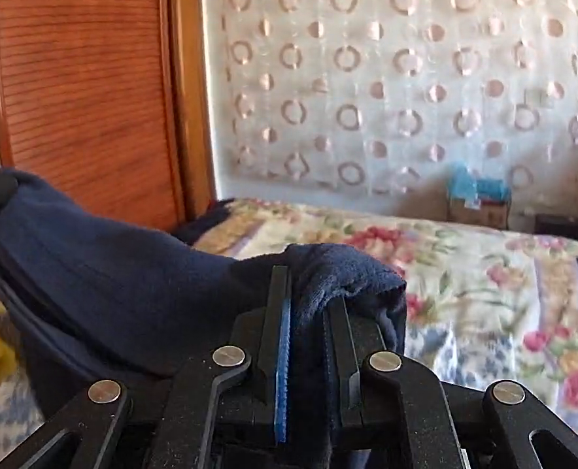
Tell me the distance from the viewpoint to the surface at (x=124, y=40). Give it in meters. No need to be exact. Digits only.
1.1
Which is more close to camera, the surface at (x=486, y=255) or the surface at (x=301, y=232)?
surface at (x=486, y=255)
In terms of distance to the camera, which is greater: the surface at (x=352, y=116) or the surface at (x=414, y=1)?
surface at (x=352, y=116)
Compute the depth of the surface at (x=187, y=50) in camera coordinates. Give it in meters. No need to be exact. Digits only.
2.1
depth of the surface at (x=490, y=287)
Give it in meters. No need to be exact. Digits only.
1.1
